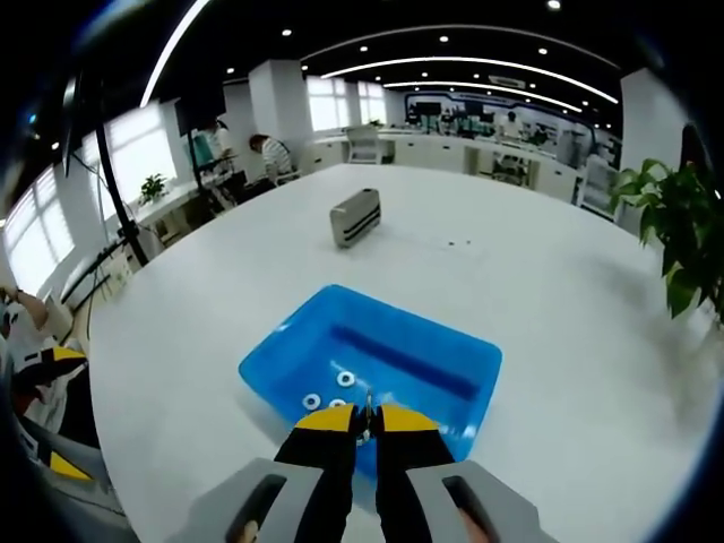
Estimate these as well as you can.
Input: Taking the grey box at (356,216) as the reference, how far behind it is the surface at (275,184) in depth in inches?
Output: 60.0 inches
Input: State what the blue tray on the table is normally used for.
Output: It is normally used for holding or sorting small items.
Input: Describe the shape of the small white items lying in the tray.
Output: They are round rings with a hole in the middle.
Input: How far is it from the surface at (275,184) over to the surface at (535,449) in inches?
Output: 89.4 inches
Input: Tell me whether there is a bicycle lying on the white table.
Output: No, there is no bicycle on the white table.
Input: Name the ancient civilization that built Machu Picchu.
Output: The Inca
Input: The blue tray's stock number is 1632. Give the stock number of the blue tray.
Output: 1632
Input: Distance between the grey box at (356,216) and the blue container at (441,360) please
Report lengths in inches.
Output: 10.4 inches
